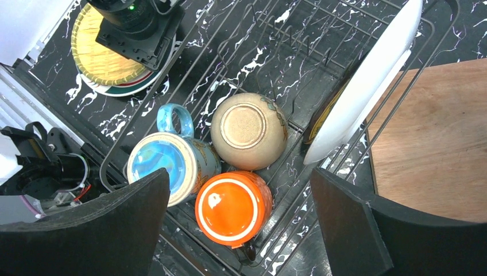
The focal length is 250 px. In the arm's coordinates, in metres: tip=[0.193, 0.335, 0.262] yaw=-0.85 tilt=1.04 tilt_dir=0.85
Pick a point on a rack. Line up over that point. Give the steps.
Rack: pixel (241, 34)
Spot straight below the gripper: (272, 176)
Offset right in the image ~ -0.048 m
Offset up in the image ~ 0.238 m
Image right, in the arm's axes = (cos(yaw), sin(yaw)) = (cos(-0.85), sin(-0.85)) = (0.660, -0.751)
Image up, in the arm's axes = (-sin(yaw), cos(yaw)) = (0.751, 0.660)
Move = offset right * image right + offset up * image up = -0.048 * (0.660, -0.751) + 0.238 * (0.751, 0.660) = (0.147, 0.193) m
Target = tip + move = (0.193, 0.335) + (0.147, 0.193) = (0.340, 0.528) m
Length of the move = sqrt(0.147**2 + 0.193**2) = 0.243 m
Lined up already (within 0.02 m)? 0.243 >= 0.02, so no
